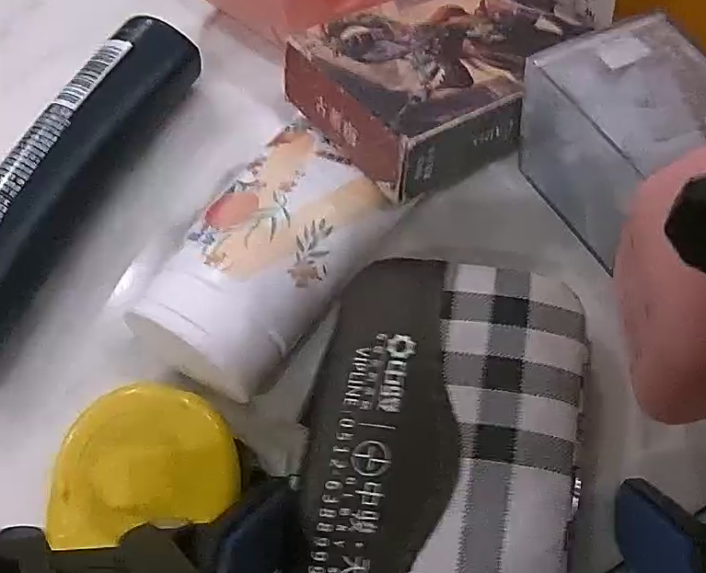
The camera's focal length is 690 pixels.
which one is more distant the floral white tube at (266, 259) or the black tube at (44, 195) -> the black tube
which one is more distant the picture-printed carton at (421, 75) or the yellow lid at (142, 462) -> the picture-printed carton
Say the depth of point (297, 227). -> 17.4 centimeters
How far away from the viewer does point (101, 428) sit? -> 15.7 centimeters
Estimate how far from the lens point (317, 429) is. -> 14.9 centimeters
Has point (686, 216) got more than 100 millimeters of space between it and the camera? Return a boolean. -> false
